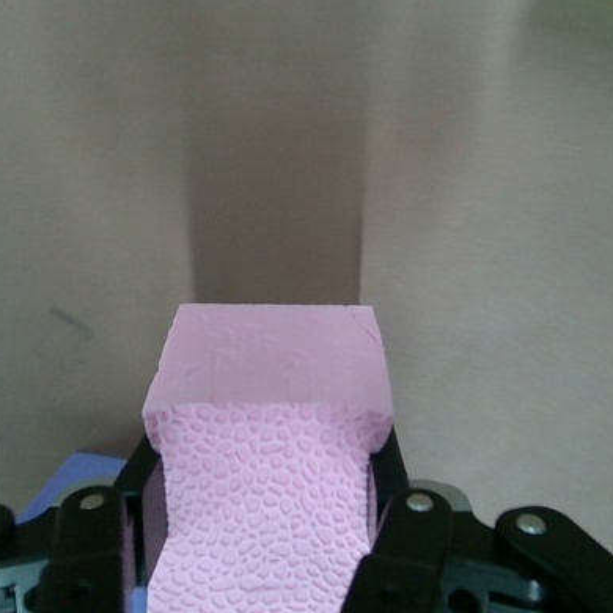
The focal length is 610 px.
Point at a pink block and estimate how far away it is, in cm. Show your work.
Position in the image: (267, 407)
Opposite edges: (162, 458), (367, 458)
Apparent size = 367 - 162 = 205 px
Physical size ≈ 4.5 cm
Distance = focal length * physical size / apparent size = 610 * 4.5 / 205 = 13.4 cm
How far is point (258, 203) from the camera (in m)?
0.219
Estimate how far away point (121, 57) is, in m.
0.211
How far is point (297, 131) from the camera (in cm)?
20.9
